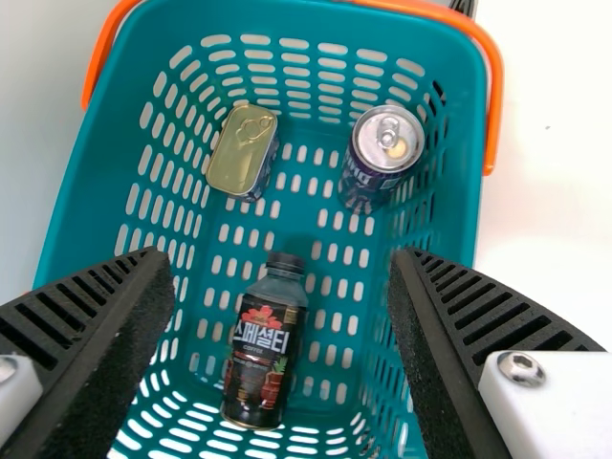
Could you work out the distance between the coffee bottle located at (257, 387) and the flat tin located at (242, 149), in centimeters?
Approximately 23.4 centimeters

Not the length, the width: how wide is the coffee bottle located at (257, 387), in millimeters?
Approximately 62 millimeters

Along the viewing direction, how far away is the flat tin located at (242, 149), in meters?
Approximately 0.393 meters

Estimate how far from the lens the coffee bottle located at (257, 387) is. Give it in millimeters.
Approximately 333 millimeters

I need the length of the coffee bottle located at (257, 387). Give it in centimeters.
Approximately 16.2 centimeters

